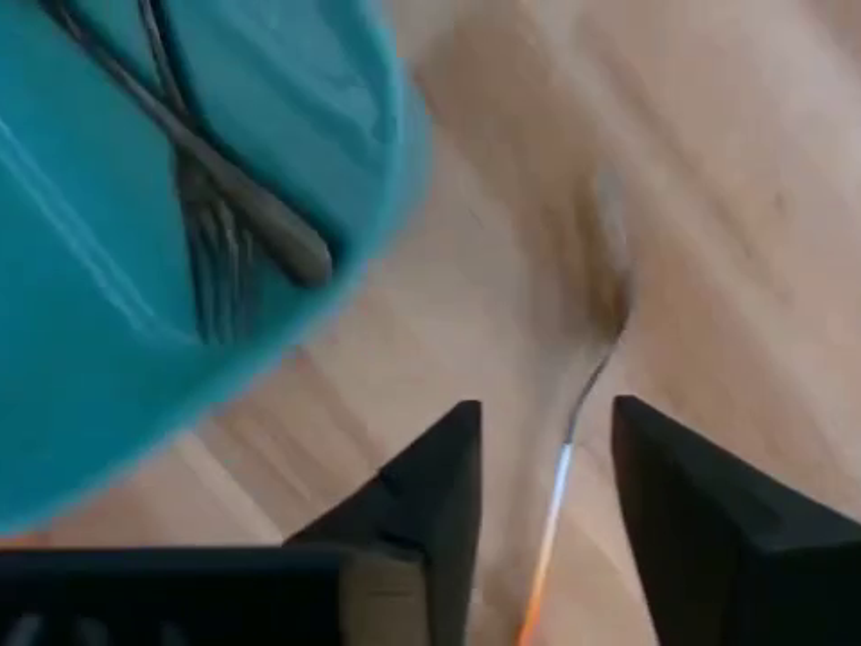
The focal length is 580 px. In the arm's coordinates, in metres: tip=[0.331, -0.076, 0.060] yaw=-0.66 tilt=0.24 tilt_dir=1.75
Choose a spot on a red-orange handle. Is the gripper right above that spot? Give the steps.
Red-orange handle: pixel (531, 616)
Spot straight below the gripper: (572, 340)
Gap right in the picture ≈ -0.012 m
Gap up in the picture ≈ -0.098 m
Picture right, in the arm's axes = (cos(yaw), sin(yaw)) = (cos(-0.66), sin(-0.66)) = (0.790, -0.613)
Picture up, in the arm's axes = (-sin(yaw), cos(yaw)) = (0.613, 0.790)
Move = gap right × picture right + gap up × picture up = -0.012 × (0.790, -0.613) + (-0.098) × (0.613, 0.790) = (-0.070, -0.070) m
New position = tip + move = (0.331, -0.076) + (-0.070, -0.070) = (0.261, -0.146) m
Length of the move = √((-0.070)² + (-0.070)²) = 0.099 m
Lined up (within 0.02 m)? 0.099 ≥ 0.02, so no
